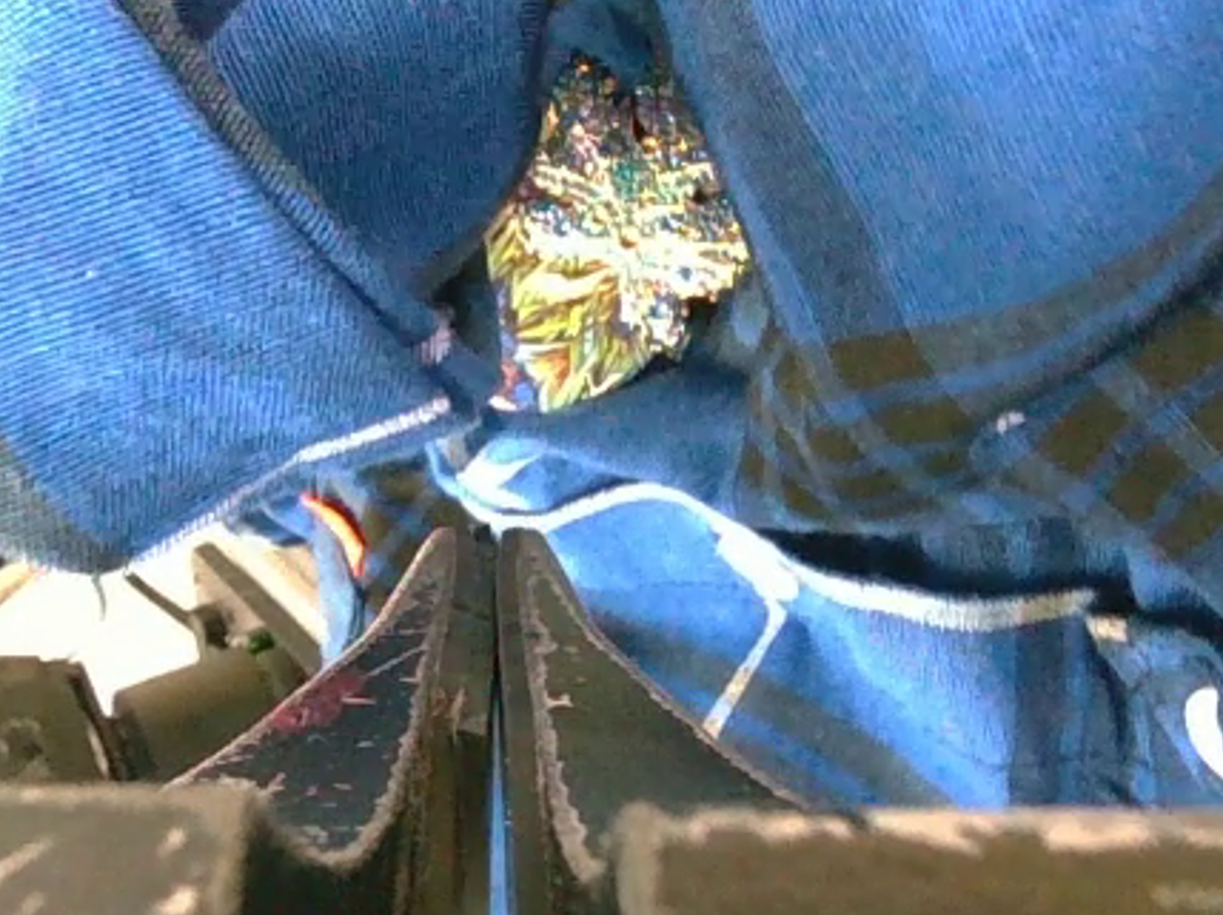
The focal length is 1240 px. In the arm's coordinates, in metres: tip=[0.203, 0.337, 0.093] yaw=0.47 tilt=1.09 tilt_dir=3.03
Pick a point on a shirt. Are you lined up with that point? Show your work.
Shirt: pixel (1167, 477)
Going straight down, the gripper lands at: (653, 502)
Error right in the picture ≈ 0.058 m
Error up in the picture ≈ 0.024 m
Picture right, in the arm's axes = (cos(yaw), sin(yaw)) = (cos(0.47), sin(0.47)) = (0.892, 0.453)
Picture up, in the arm's axes = (-sin(yaw), cos(yaw)) = (-0.453, 0.892)
Move = error right × picture right + error up × picture up = 0.058 × (0.892, 0.453) + 0.024 × (-0.453, 0.892) = (0.041, 0.048) m
Target = tip + move = (0.203, 0.337) + (0.041, 0.048) = (0.244, 0.385) m
Length of the move = √(0.041² + 0.048²) = 0.063 m
Lined up (within 0.02 m)? 0.063 ≥ 0.02, so no
